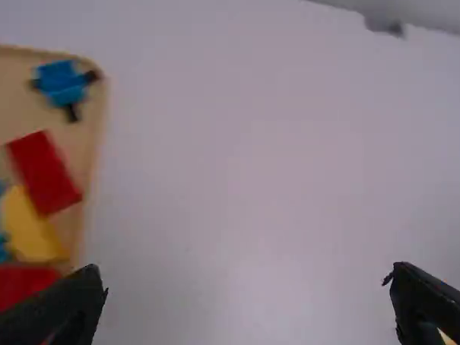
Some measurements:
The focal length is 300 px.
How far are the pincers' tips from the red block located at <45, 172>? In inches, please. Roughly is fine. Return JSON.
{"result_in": 9}

